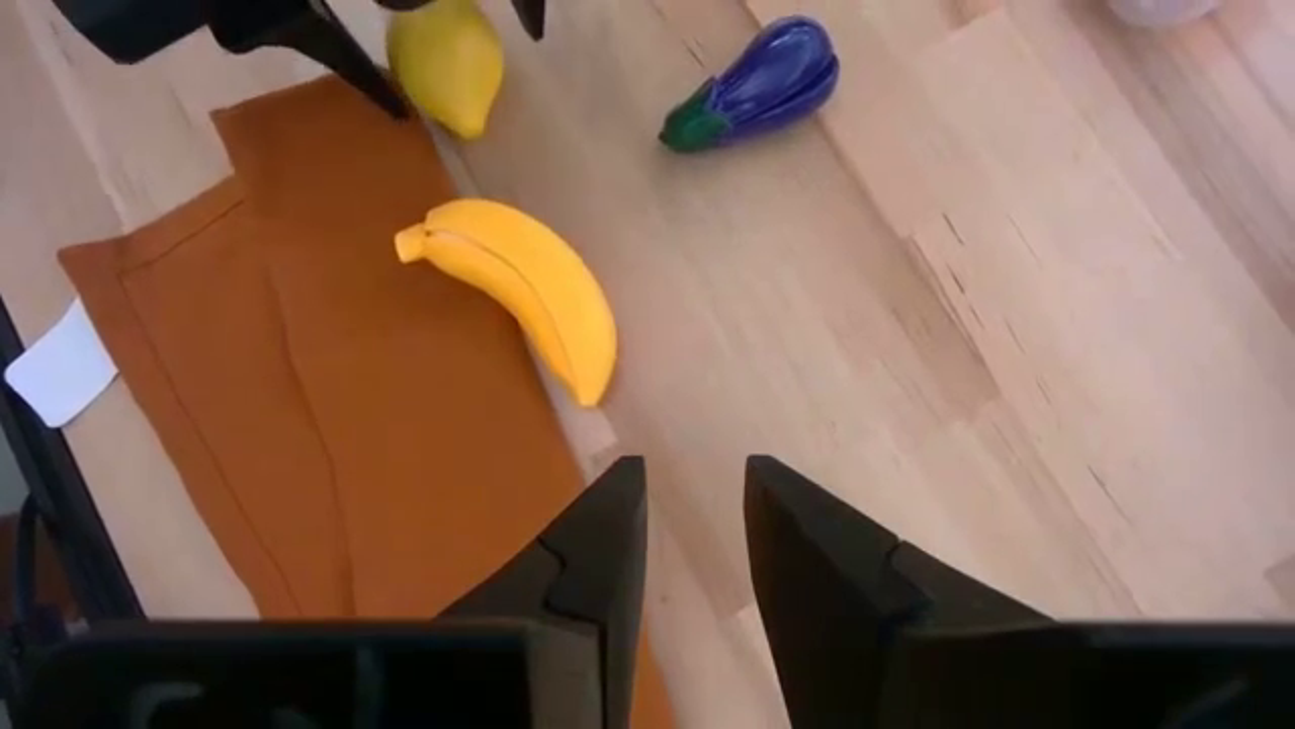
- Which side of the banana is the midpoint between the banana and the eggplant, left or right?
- Right
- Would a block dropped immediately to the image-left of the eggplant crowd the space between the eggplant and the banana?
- Yes
